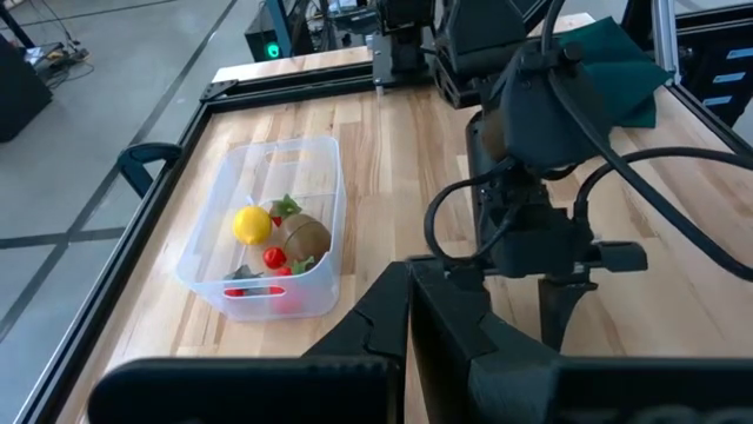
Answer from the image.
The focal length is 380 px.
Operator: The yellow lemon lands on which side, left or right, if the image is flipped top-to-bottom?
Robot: left
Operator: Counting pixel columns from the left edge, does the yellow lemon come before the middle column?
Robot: yes
